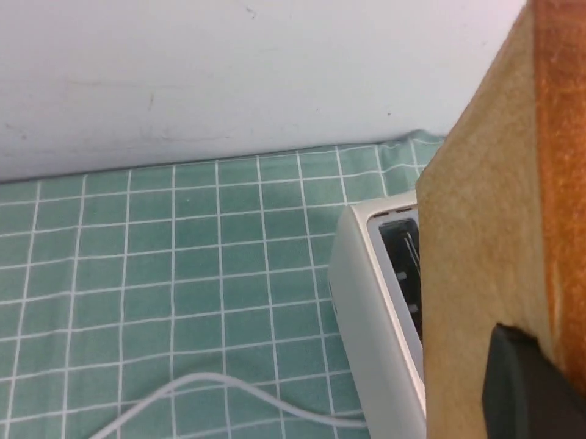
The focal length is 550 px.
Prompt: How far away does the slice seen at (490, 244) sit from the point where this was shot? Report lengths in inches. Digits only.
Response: 4.9

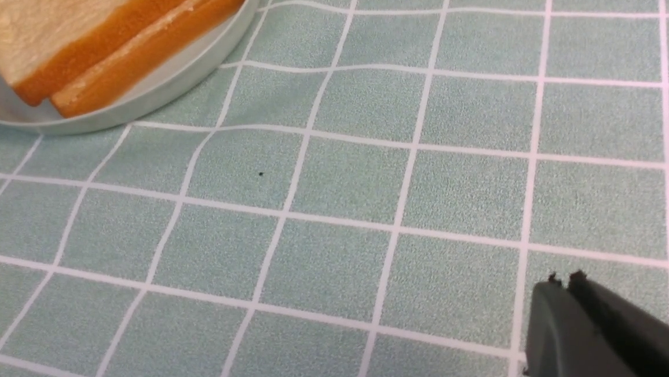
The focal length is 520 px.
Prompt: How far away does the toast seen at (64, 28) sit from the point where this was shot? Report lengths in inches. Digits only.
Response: 10.3

